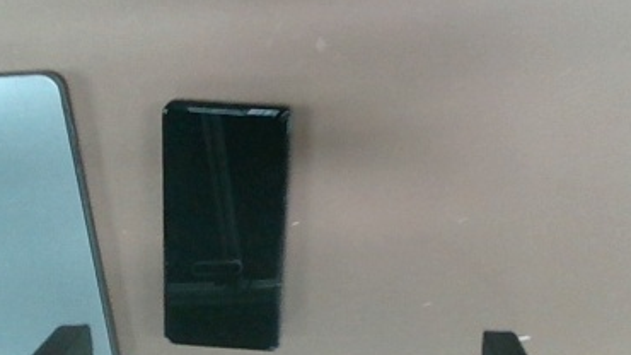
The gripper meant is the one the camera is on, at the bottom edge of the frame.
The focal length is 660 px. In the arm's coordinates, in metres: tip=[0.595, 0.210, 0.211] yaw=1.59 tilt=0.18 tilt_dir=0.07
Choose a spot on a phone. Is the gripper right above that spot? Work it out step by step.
Phone: pixel (227, 224)
Where the gripper would land: (311, 98)
Offset right in the picture ≈ -0.050 m
Offset up in the picture ≈ -0.074 m
Picture right, in the arm's axes = (cos(yaw), sin(yaw)) = (cos(1.59), sin(1.59)) = (-0.019, 1.000)
Picture up, in the arm's axes = (-sin(yaw), cos(yaw)) = (-1.000, -0.019)
Move = offset right * picture right + offset up * picture up = -0.050 * (-0.019, 1.000) + (-0.074) * (-1.000, -0.019) = (0.075, -0.049) m
Target = tip + move = (0.595, 0.210) + (0.075, -0.049) = (0.670, 0.161) m
Length of the move = sqrt(0.075^2 + (-0.049)^2) = 0.090 m
Lined up (within 0.02 m)? 0.090 >= 0.02, so no
